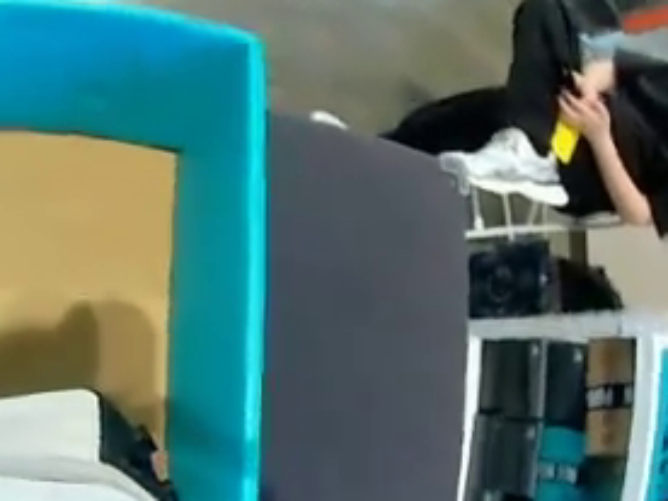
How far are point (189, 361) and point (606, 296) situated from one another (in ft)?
5.883

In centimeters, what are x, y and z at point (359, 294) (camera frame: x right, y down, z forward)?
(2.3, 3.8, 45.8)

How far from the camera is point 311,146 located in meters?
0.461

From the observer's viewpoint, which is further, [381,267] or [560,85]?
[560,85]

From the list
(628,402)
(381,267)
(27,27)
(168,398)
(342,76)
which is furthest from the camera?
(342,76)

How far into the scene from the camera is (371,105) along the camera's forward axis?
164.8cm

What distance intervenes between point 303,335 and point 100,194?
0.647 feet

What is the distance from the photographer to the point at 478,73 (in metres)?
2.051

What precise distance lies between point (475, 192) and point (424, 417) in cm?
142.3

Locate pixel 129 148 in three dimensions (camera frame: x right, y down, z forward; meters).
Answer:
(-0.147, -0.082, 0.357)

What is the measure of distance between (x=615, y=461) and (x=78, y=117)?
1.427m

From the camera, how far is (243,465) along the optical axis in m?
0.227

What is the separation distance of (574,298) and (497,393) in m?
0.450

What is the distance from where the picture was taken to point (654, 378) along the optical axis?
0.974 m

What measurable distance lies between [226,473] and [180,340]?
0.111 m

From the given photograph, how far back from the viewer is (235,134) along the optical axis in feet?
0.914

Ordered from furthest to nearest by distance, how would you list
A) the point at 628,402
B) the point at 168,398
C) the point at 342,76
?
the point at 342,76 > the point at 628,402 > the point at 168,398

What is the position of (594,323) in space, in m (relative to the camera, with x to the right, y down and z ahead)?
(0.652, 0.134, 1.147)

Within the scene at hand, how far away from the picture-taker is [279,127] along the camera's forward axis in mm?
447

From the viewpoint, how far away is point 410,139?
1.278m

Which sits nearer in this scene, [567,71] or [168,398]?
[168,398]

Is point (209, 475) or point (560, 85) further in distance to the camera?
point (560, 85)

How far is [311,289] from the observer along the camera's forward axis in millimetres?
431
